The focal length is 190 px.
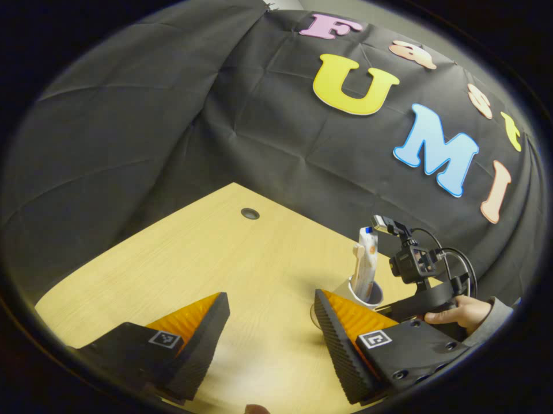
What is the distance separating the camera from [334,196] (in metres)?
0.780

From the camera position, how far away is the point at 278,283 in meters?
0.351

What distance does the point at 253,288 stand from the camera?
12.41 inches

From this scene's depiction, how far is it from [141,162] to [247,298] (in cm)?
74.4

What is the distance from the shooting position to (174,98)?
58.9 cm

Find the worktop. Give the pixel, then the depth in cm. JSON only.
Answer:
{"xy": [182, 270], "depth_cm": 28.5}

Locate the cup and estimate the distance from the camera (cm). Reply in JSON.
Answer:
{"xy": [366, 293], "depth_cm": 26.4}

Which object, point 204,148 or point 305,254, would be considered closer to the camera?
point 305,254

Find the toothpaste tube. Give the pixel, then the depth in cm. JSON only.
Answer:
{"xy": [366, 264], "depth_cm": 26.8}

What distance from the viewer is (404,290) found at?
0.466 meters

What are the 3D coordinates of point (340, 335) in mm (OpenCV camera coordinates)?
(36, 80, 73)

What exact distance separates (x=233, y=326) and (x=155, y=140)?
32.51 inches

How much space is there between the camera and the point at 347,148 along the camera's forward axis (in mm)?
717

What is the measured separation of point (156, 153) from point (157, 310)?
0.764 meters

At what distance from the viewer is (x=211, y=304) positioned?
4.52 inches

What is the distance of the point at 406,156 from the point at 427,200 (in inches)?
9.86

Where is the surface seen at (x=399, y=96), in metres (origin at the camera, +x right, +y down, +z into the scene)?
(0.564, -0.581, 0.552)

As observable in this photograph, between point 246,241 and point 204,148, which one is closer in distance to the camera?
point 246,241

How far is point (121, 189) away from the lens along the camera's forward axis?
56.3cm

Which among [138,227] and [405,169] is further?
[138,227]
